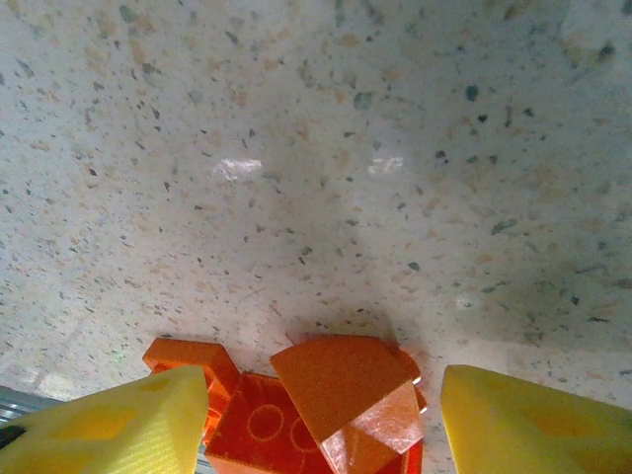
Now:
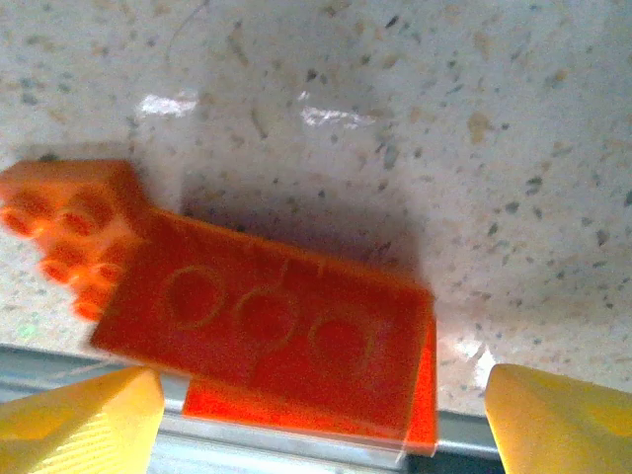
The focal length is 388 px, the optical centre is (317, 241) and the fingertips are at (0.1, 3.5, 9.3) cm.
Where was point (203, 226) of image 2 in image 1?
[270, 380]
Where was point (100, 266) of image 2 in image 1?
[209, 409]
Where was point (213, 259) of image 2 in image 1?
[277, 398]
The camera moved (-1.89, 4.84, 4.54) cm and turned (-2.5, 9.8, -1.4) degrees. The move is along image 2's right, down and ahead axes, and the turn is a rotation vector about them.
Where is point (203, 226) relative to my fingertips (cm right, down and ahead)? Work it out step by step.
In image 1: (270, 380)
Lens distortion: small
Without the rotation = (270, 380) rotated by (2.5, -9.8, 1.4) degrees = (198, 364)
Disparity in y = 364 − 226 = 138 px
Pixels from centre = 364 − 241 = 123 px
Depth = (focal length × move down − pixels from centre × move ahead) ÷ disparity = (388 × 4.84 − 123 × 4.54) ÷ 138 = (1877.92 − 558.42) ÷ 138 = 1319.5 ÷ 138 = 9.6 cm
Right of the camera = (x − centre x) × depth ÷ focal length = (203 − 317) × 9.6 ÷ 388 = -2.8 cm
Down from the camera = (y − centre y) × depth ÷ focal length = (226 − 241) × 9.6 ÷ 388 = -0.4 cm
From the fingertips = (right, down, depth) − fingertips = (-2.8, -0.4, 9.6) − (0.1, 3.5, 9.3) = (-2.9, -3.9, 0.3) cm
Is that point where the fingertips would close? no
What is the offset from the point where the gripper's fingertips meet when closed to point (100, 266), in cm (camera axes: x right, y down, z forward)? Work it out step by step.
In image 1: (209, 409)
Lens distortion: small
Without the rotation = (209, 409) rotated by (2.5, -9.8, 1.4) degrees = (132, 396)
Disparity in y = 396 − 266 = 130 px
Pixels from centre = 396 − 241 = 155 px
Depth = (focal length × move down − pixels from centre × move ahead) ÷ disparity = (388 × 4.84 − 155 × 4.54) ÷ 130 = (1877.92 − 703.7) ÷ 130 = 1174.22 ÷ 130 = 9.0 cm
Right of the camera = (x − centre x) × depth ÷ focal length = (100 − 317) × 9.0 ÷ 388 = -5.0 cm
Down from the camera = (y − centre y) × depth ÷ focal length = (266 − 241) × 9.0 ÷ 388 = 0.6 cm
From the fingertips = (right, down, depth) − fingertips = (-5.0, 0.6, 9.0) − (0.1, 3.5, 9.3) = (-5.1, -2.9, -0.3) cm
Is that point where the fingertips would close? no
